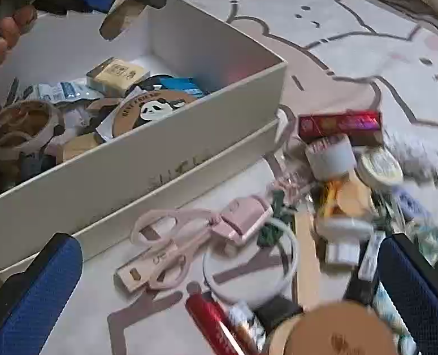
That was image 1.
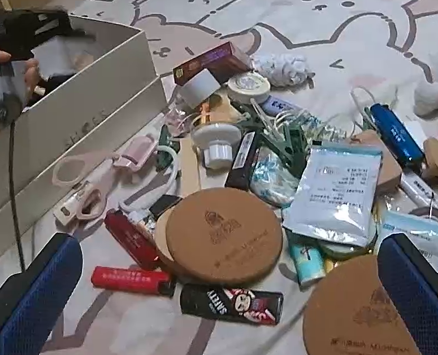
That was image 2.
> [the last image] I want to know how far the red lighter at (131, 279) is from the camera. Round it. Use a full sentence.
Relative to the camera, the red lighter at (131, 279) sits at a depth of 11 inches.
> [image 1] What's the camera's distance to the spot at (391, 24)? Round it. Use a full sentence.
The spot at (391, 24) lies at roughly 24 inches from the camera.
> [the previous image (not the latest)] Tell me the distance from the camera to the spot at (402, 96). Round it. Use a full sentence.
The z-distance from the camera to the spot at (402, 96) is 18 inches.
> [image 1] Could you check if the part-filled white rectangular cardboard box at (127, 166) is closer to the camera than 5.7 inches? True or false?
false
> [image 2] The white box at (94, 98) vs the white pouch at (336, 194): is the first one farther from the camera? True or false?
true
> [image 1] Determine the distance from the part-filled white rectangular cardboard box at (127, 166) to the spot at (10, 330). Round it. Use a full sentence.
Going straight from the part-filled white rectangular cardboard box at (127, 166) to the spot at (10, 330) covers 8 inches.
